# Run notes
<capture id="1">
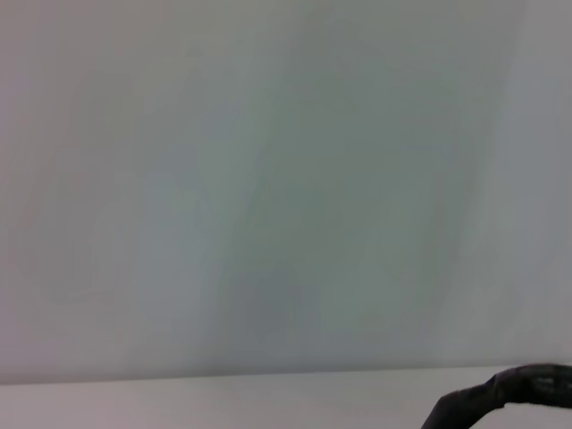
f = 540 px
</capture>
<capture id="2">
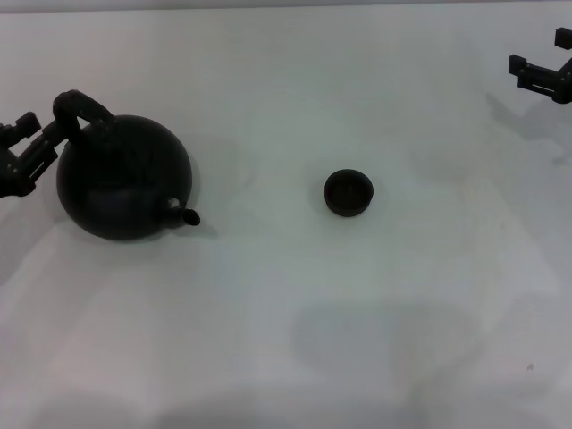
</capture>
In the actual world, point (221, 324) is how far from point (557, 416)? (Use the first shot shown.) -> about 36.1 cm
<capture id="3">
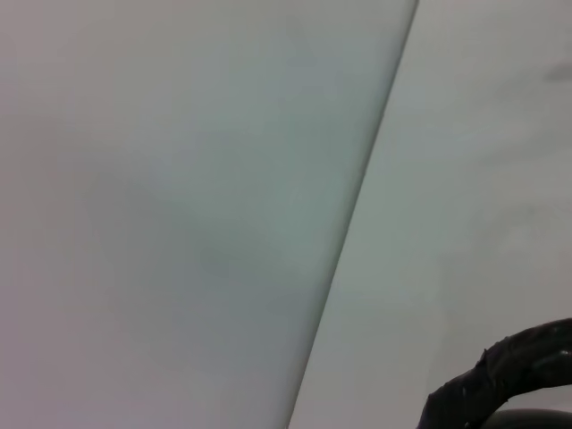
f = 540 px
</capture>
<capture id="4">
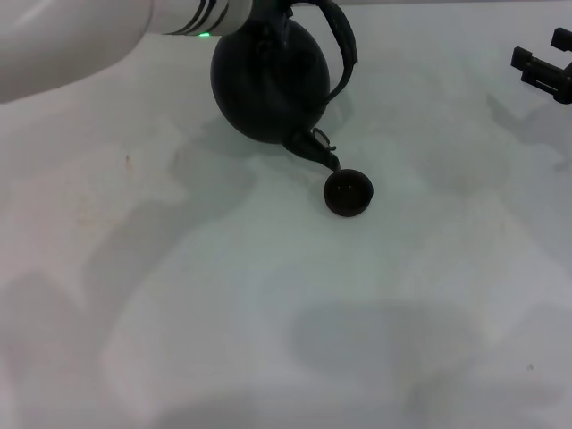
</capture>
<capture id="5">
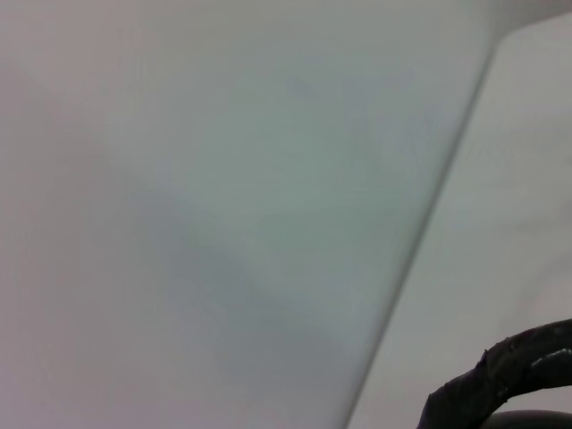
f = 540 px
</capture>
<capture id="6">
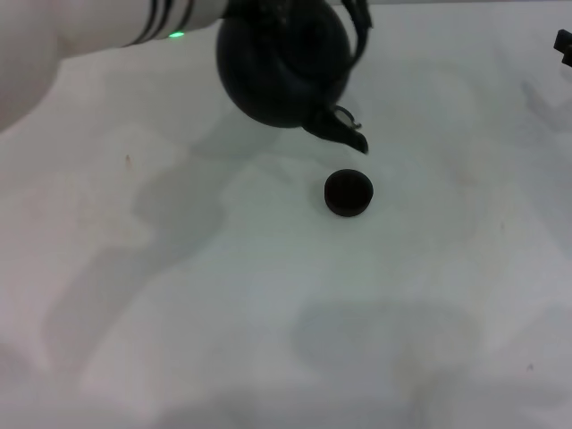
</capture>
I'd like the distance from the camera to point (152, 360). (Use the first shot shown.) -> about 46.1 cm
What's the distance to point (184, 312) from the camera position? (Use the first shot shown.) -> about 46.2 cm
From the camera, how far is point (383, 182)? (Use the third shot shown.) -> about 45.6 cm
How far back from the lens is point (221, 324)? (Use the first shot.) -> about 48.1 cm
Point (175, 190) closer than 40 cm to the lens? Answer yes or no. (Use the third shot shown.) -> yes
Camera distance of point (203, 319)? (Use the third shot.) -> about 35.0 cm
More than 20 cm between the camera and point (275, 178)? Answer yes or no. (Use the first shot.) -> yes
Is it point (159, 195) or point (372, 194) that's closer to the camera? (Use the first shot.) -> point (159, 195)
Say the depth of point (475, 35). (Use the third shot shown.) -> about 47.6 cm
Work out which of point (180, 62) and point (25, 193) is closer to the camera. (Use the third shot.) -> point (25, 193)
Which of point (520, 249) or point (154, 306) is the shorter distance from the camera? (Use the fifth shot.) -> point (154, 306)
